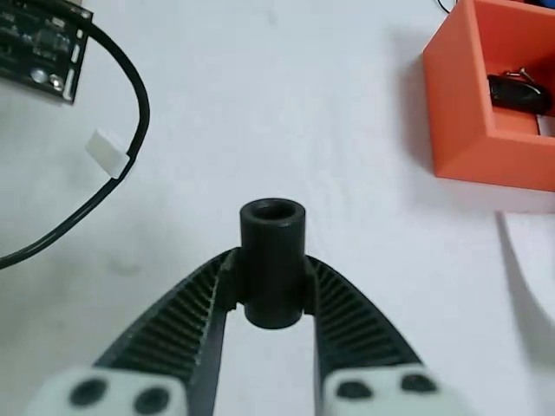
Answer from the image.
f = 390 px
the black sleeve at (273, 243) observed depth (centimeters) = 12
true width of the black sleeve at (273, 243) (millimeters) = 23
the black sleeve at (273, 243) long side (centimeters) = 4
